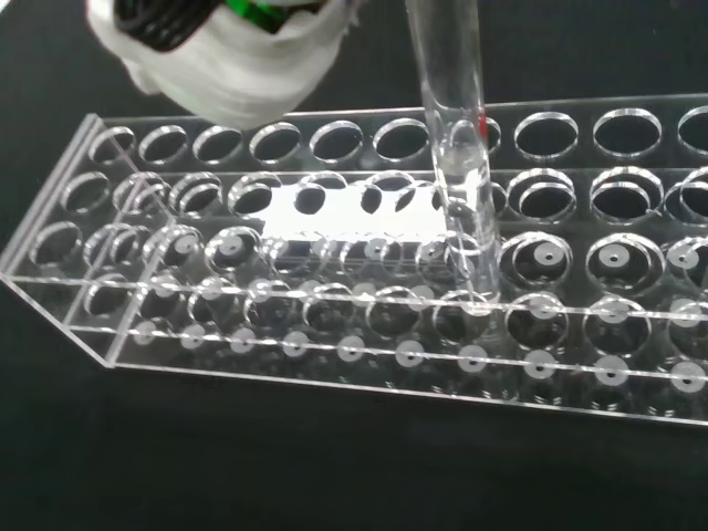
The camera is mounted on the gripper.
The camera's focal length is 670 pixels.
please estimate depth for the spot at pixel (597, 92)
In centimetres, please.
31.3 cm or so.
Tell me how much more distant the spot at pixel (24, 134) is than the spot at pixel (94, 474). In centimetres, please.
By about 14.0 cm.
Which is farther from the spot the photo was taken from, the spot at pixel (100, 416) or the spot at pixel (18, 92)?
The spot at pixel (18, 92), it's more distant.
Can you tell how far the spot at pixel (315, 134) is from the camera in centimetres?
I'd estimate 24.4 cm.
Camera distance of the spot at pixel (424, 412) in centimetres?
I'd say 24.6 cm.
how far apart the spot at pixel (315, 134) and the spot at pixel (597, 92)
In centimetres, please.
Around 14.7 cm.
